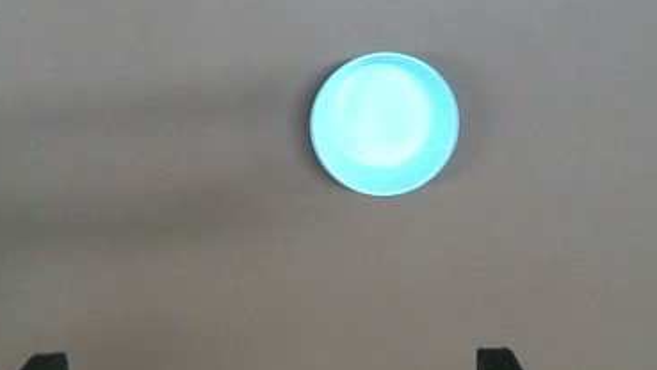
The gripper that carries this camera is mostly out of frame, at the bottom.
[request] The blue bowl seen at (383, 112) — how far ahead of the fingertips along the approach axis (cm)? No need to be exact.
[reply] 44cm
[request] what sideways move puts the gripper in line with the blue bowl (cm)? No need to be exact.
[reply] 7cm right
